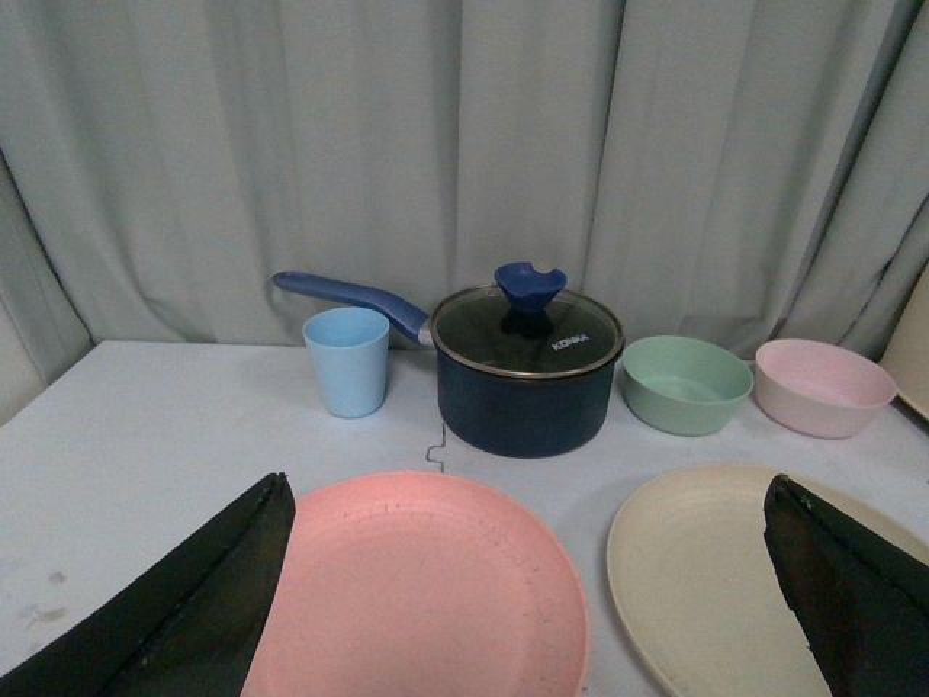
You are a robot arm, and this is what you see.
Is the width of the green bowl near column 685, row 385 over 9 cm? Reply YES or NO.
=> YES
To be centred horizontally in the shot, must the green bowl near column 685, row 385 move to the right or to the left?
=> left
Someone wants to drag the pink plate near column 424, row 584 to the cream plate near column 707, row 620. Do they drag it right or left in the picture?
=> right
